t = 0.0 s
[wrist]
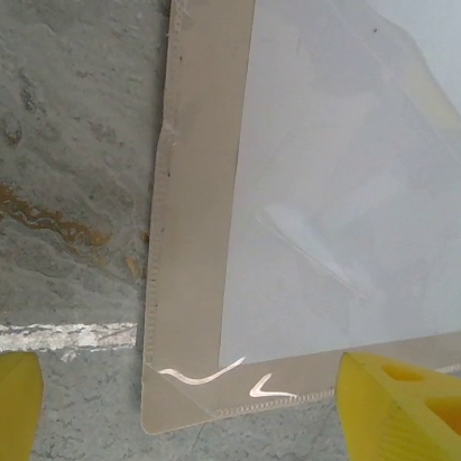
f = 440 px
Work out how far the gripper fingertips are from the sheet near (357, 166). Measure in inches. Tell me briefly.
approx 4.0 in
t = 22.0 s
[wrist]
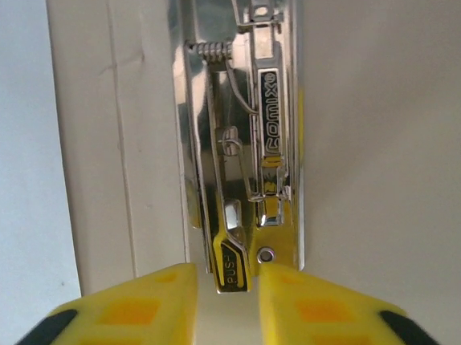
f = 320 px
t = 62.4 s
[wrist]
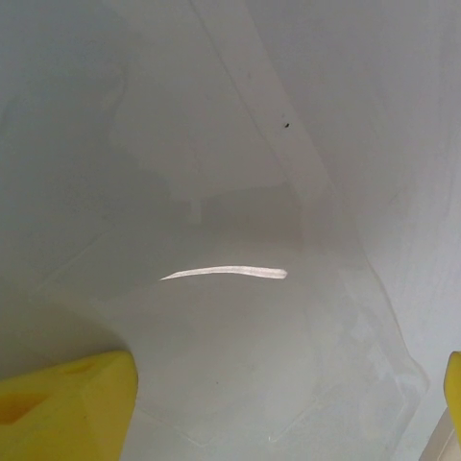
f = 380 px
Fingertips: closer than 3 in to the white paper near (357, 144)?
Yes.
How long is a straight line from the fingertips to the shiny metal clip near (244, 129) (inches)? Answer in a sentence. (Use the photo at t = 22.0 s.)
Distance is 1.8 in.
